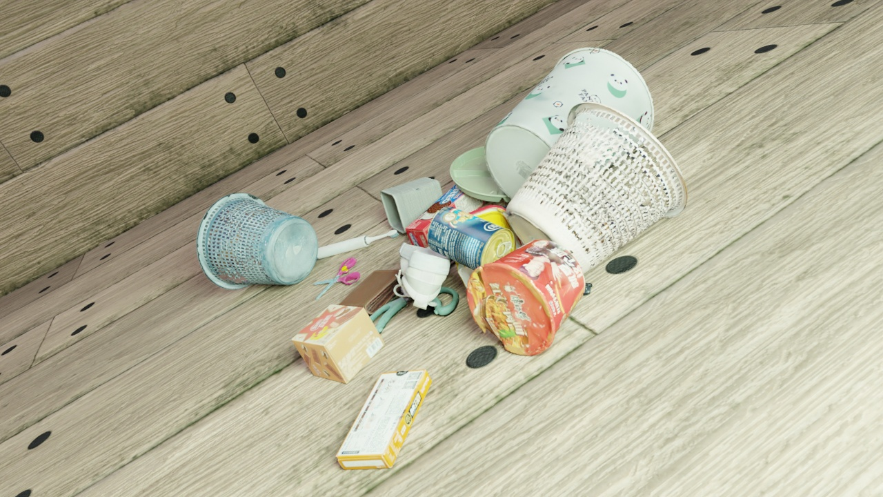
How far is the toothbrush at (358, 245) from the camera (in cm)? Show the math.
Edge pixels: (317, 254), (398, 232)
Physical size across the view ≈ 19.0 cm
Size in pixels = √((398 − 317)² + (254 − 232)²) = 84 px
Focal length ≈ 630 px
Depth = focal length × physical size ÷ size in pixels = 630 × 19.0 ÷ 84 = 142.5 cm
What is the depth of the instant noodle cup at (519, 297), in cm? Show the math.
Edge pixels: (567, 250), (505, 349)
Physical size across the view ≈ 15.6 cm
Size in pixels = √((567 − 505)² + (349 − 250)²) = 117 px
Depth = focal length × physical size ÷ size in pixels = 630 × 15.6 ÷ 117 = 84.0 cm
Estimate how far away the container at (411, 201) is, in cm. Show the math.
Edge pixels: (385, 213), (442, 195)
Physical size across the view ≈ 13.1 cm
Size in pixels = √((442 − 385)² + (213 − 195)²) = 60 px
Depth = focal length × physical size ÷ size in pixels = 630 × 13.1 ÷ 60 = 137.6 cm
